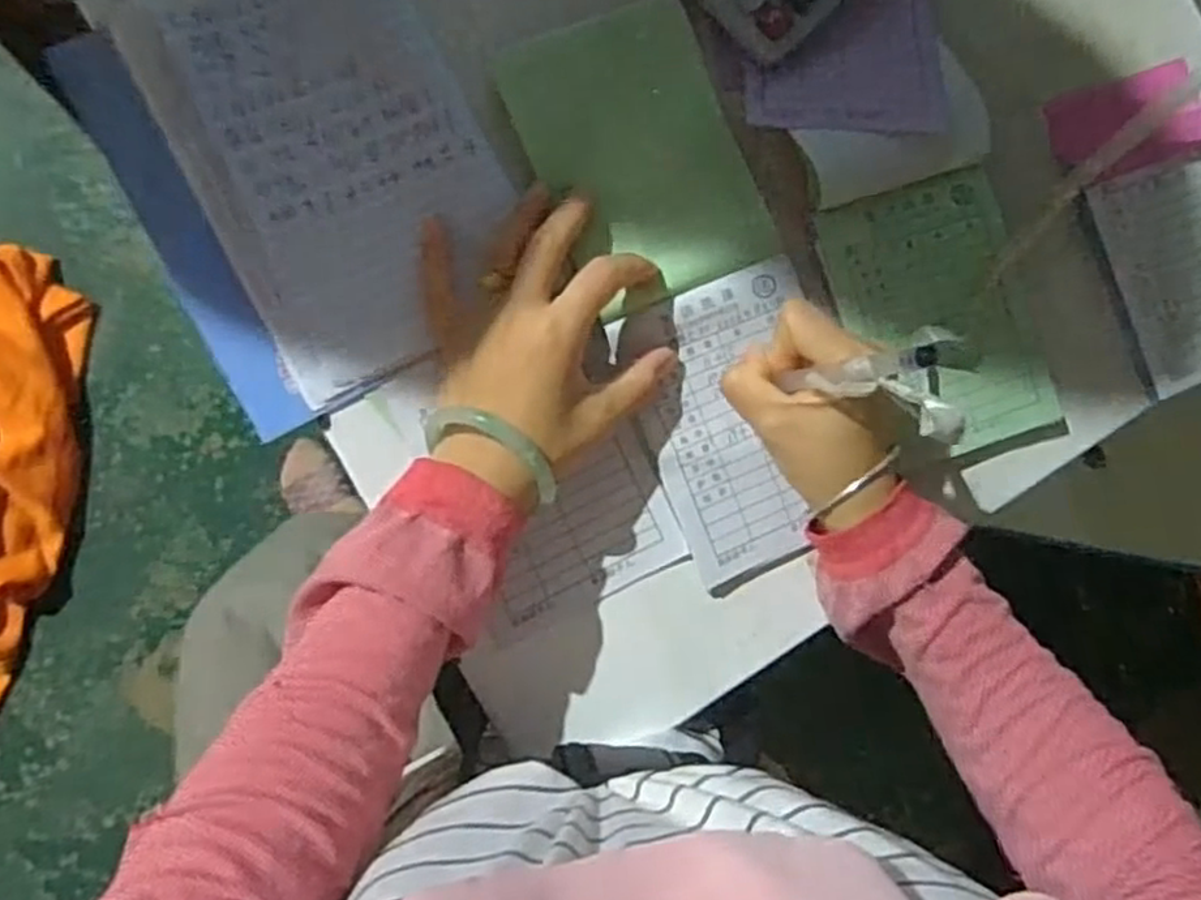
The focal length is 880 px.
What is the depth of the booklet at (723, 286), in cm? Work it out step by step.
Opposite edges: (572, 25), (795, 558)
Real span ~ 29.7 cm
Span in the image = sqrt((795 - 572)**2 + (558 - 25)**2) = 578 px
Distance = focal length * real span / span in the image = 880 * 29.7 / 578 = 45.2 cm
